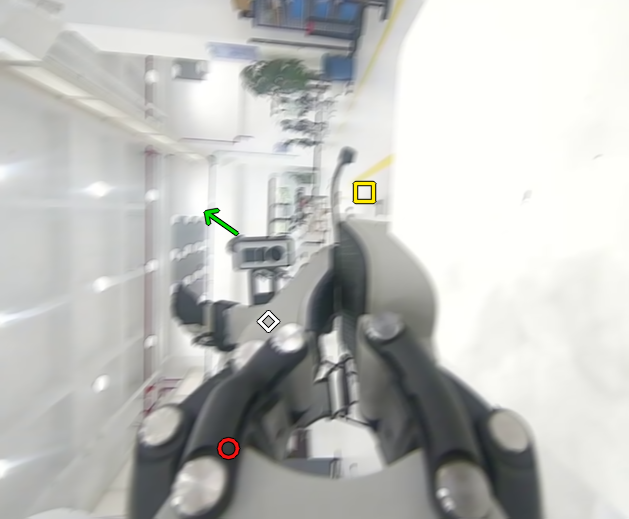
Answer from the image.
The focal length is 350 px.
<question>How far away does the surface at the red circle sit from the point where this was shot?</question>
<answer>6.8cm</answer>
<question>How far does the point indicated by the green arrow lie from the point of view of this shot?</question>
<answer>706.9cm</answer>
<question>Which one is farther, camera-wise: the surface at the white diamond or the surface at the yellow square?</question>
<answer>the surface at the yellow square</answer>
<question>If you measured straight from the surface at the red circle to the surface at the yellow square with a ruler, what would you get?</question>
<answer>430.4cm</answer>
